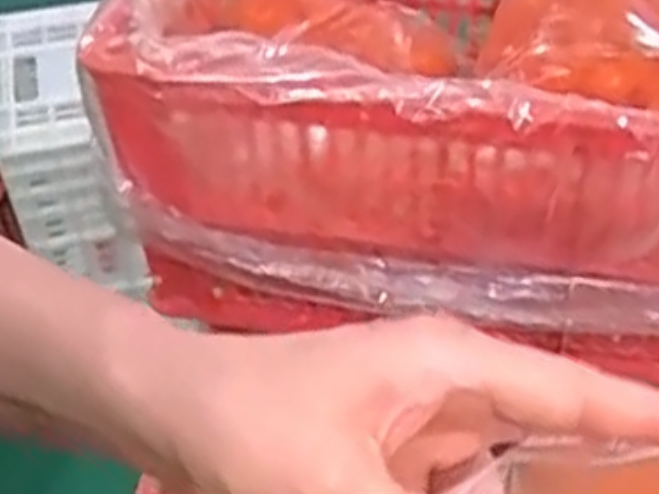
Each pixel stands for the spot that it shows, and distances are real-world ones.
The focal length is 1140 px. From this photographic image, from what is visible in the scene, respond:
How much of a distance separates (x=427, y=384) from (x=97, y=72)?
46.5cm

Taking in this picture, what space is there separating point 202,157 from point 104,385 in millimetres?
433

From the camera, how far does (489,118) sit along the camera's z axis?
2.193 feet

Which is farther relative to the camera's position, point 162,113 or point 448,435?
point 162,113

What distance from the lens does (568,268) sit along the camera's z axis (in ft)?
2.468

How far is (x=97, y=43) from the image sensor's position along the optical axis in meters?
0.712

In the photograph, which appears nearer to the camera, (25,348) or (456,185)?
(25,348)

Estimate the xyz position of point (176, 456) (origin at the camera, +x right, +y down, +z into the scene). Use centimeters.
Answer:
(-4.2, 5.8, 31.8)

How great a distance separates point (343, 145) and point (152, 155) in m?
0.128

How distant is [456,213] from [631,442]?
0.442 metres

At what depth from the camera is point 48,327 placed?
0.348m

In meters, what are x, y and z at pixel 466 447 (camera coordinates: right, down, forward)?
(0.041, 0.059, 0.336)

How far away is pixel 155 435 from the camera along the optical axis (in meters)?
0.323

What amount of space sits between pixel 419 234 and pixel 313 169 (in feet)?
0.288

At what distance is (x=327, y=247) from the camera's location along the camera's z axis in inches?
30.80

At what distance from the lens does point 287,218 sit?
78.2 centimetres

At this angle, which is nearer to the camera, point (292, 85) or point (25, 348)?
point (25, 348)

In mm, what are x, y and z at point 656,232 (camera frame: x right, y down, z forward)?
(206, -9, 704)

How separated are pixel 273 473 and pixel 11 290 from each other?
0.380 feet

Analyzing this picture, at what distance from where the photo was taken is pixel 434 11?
95.0 centimetres

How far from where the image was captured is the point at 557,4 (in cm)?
82.8
